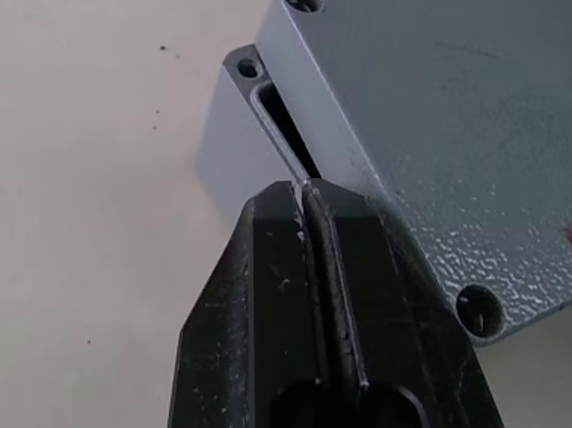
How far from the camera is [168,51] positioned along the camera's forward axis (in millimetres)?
164

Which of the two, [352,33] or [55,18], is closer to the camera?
[352,33]

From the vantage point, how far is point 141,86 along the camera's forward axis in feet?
0.512

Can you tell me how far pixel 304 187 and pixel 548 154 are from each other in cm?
4.4

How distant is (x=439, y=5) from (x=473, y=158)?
1.25 inches

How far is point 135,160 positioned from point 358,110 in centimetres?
7.0

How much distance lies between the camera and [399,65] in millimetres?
103

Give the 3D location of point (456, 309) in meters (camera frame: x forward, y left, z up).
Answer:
(0.091, -0.025, -0.014)

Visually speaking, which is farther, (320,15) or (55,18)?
(55,18)

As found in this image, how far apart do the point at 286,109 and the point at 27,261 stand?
68 millimetres

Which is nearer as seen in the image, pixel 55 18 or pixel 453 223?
pixel 453 223

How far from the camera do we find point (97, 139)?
0.479 ft

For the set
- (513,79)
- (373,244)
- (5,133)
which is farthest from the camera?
(5,133)

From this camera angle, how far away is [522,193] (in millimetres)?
102

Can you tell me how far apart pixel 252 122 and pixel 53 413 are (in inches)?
2.80

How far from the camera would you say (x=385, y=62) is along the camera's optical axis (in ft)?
0.335

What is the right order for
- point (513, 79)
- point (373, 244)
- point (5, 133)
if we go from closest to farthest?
point (373, 244)
point (513, 79)
point (5, 133)

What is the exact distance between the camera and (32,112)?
5.66 inches

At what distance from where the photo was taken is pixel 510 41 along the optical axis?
0.114 metres

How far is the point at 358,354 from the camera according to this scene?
63 millimetres

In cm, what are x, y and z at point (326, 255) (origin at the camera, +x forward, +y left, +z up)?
(8.2, -0.5, -0.5)

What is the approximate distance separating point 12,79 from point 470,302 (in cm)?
12.1

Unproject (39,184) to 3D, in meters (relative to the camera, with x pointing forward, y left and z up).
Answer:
(0.137, 0.058, 0.007)
